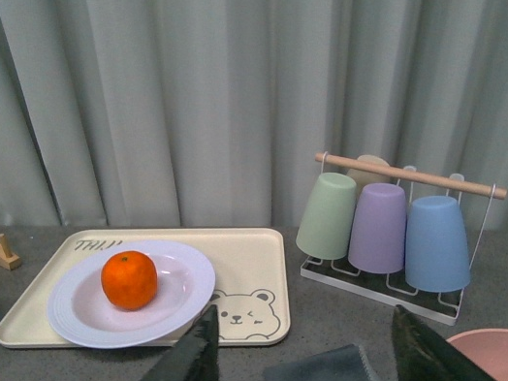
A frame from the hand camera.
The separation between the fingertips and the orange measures 17 in.
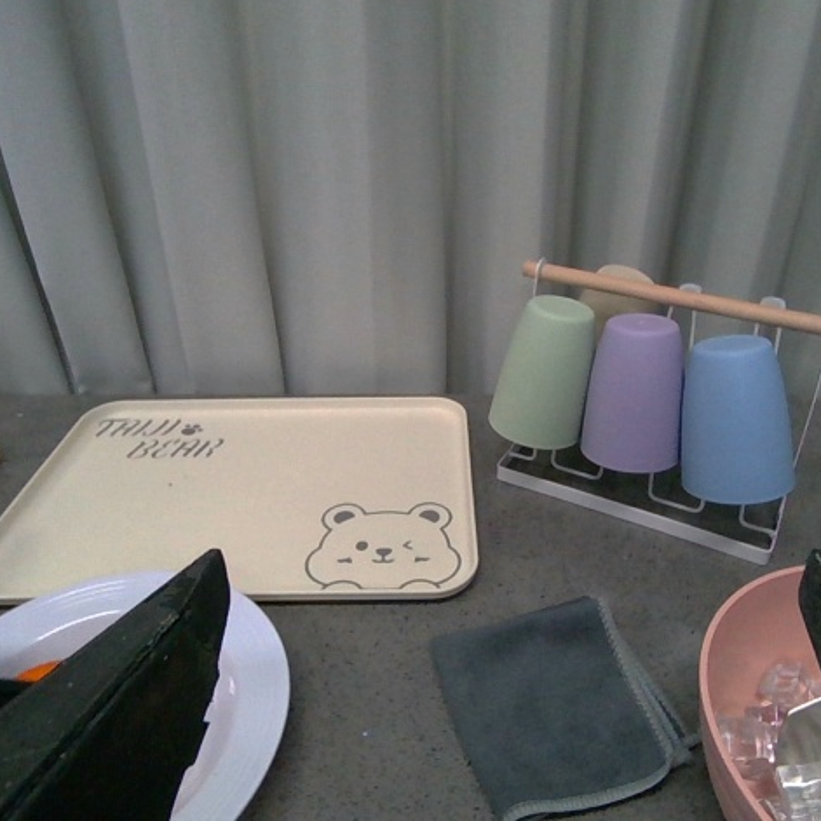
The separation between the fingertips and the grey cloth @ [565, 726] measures 14 in.
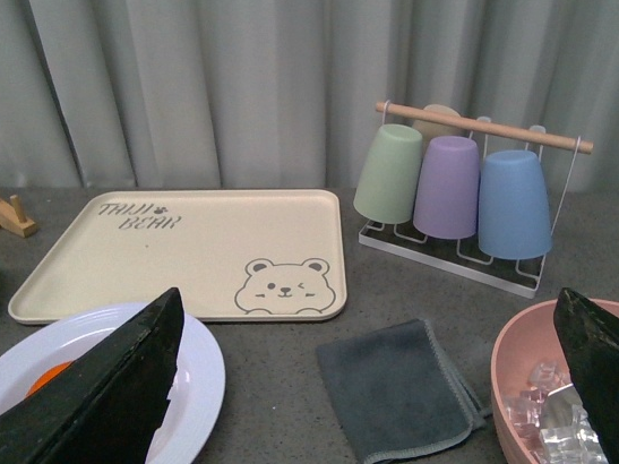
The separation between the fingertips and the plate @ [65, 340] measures 17 in.
